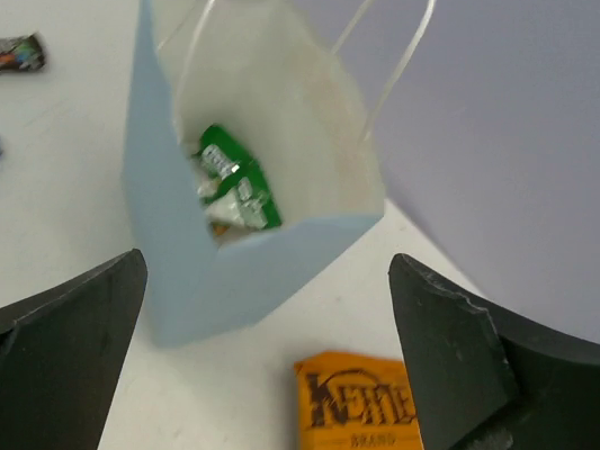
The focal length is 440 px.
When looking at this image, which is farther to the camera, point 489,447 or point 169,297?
point 169,297

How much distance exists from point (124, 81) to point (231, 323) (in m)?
0.365

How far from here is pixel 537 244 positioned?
1.830ft

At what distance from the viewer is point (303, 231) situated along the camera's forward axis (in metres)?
0.260

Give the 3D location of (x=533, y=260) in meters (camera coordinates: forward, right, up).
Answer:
(0.575, 0.300, -0.045)

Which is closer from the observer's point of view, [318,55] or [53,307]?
[53,307]

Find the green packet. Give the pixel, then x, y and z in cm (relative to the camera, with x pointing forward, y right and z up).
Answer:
(239, 187), at (45.3, -6.3, 3.9)

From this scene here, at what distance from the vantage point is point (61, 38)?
1.827ft

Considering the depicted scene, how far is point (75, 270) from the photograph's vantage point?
0.444 metres

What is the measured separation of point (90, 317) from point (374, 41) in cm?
51.7

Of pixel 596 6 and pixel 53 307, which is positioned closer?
pixel 53 307

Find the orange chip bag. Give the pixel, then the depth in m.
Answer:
[364, 415], 0.440 m

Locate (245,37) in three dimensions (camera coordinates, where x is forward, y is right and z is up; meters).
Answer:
(0.356, -0.044, 0.154)

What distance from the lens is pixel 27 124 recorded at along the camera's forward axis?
0.491m

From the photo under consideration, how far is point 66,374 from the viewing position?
97 millimetres

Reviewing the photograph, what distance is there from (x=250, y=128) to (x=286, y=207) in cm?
8.8

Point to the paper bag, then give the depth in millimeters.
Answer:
(205, 276), 255 millimeters

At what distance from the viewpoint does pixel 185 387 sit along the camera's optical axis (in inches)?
17.16

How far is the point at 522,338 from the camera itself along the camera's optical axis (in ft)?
0.263

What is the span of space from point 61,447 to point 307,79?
1.044 feet
